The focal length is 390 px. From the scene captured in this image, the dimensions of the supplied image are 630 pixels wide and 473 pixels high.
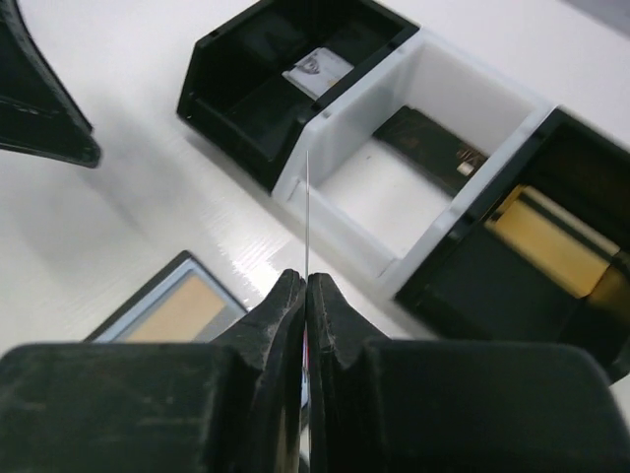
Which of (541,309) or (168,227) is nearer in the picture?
(541,309)

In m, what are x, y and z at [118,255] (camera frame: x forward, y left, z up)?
(0.315, 0.159, -0.018)

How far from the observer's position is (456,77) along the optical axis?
31.1cm

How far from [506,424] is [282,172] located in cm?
27.5

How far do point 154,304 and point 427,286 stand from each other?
0.660ft

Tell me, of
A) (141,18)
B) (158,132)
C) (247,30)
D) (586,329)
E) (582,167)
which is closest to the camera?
(586,329)

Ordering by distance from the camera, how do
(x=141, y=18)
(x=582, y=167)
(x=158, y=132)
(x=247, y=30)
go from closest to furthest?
(x=582, y=167) → (x=247, y=30) → (x=158, y=132) → (x=141, y=18)

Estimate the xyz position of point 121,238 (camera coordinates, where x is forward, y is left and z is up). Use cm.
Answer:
(32.1, 15.9, -0.4)

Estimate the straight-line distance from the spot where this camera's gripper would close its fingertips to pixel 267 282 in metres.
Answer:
0.16

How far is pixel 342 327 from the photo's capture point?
88 millimetres

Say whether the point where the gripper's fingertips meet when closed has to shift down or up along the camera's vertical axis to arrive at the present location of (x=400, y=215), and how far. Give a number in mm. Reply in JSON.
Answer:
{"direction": "up", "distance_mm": 34}

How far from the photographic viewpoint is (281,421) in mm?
56

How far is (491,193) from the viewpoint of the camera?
250mm

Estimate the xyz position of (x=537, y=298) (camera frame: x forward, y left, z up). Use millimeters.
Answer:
(296, -174, -50)

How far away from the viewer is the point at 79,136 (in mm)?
233

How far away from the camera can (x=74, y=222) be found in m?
0.33

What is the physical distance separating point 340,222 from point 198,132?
150 millimetres

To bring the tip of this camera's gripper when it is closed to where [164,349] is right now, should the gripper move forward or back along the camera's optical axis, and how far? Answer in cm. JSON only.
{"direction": "back", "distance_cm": 11.6}

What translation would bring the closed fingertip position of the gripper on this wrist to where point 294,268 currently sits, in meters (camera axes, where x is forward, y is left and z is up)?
(0.161, 0.012, -0.009)

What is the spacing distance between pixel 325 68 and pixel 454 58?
13.2cm

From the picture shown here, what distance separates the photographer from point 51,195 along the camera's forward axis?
0.34 meters

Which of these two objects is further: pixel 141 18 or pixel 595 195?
pixel 141 18

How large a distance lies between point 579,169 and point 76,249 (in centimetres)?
40.6

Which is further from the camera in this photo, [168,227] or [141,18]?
[141,18]

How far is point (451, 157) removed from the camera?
34.1 centimetres

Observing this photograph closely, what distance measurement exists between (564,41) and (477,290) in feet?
1.06

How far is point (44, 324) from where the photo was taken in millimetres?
292
